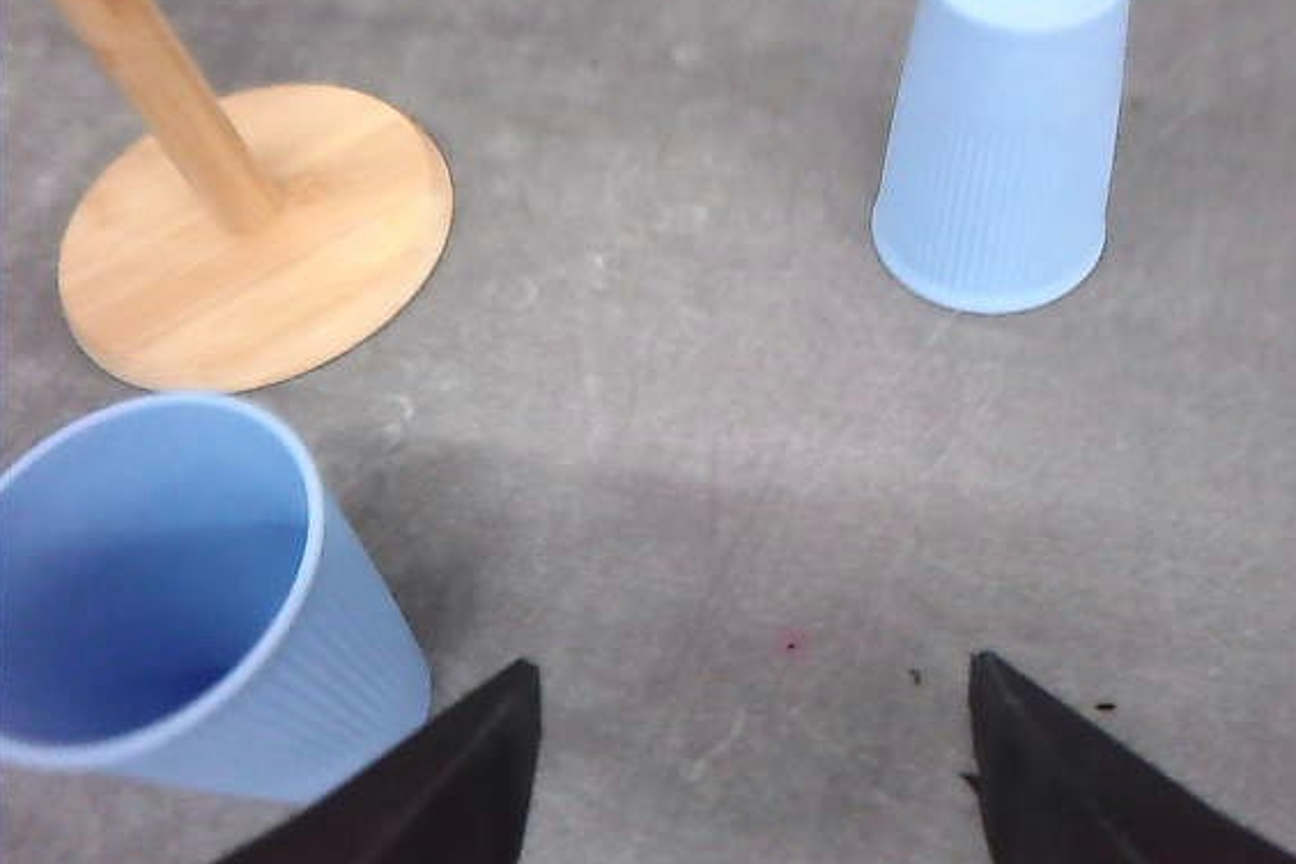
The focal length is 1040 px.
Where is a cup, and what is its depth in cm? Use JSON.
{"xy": [203, 635], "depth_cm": 29.0}
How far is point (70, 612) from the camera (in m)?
0.249
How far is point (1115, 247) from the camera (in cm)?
37.3
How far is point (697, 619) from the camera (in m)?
0.315
